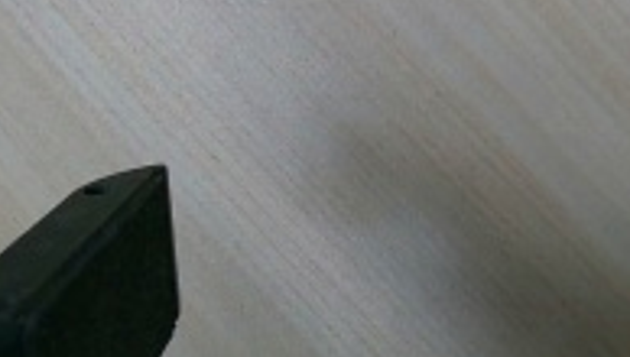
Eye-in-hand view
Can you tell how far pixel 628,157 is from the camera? It's 4.3 in away.
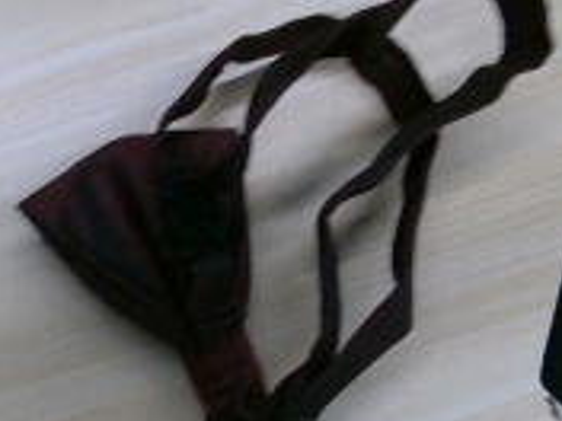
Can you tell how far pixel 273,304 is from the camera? It's 6.9 in away.
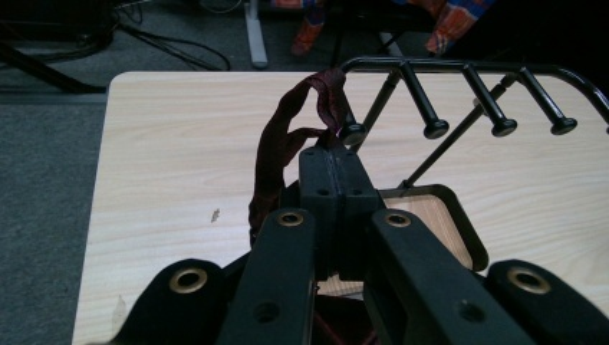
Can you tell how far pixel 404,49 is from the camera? It's 66.9 in away.
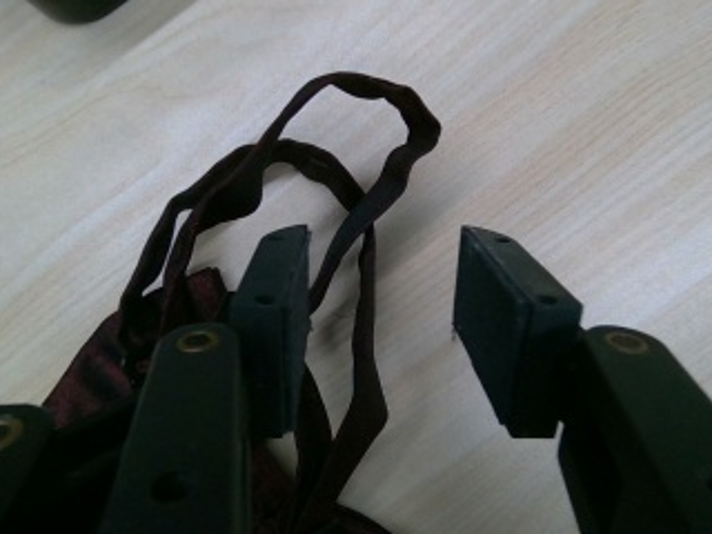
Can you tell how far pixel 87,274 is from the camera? It's 5.8 in away.
